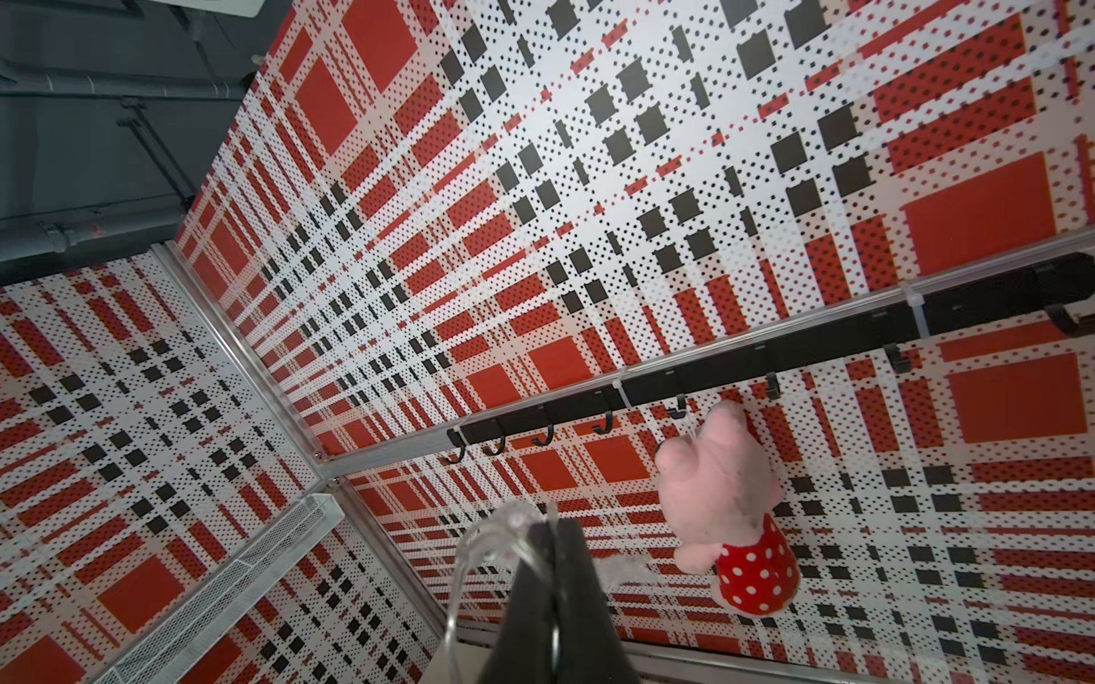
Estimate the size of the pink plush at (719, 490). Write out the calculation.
True size ≈ 18.1 cm
Opposite edges: (703, 424), (751, 614)
Apparent size = √((751 - 703)² + (614 - 424)²) = 196 px
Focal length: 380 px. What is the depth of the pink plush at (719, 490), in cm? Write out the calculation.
Distance from the camera = focal length · true size / apparent size = 380 · 18.1 / 196 = 35.1 cm
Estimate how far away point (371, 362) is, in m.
0.614
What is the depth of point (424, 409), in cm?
61.1
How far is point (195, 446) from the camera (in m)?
0.678
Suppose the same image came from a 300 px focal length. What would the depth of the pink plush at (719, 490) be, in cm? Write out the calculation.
Distance from the camera = focal length · true size / apparent size = 300 · 18.1 / 196 = 27.7 cm
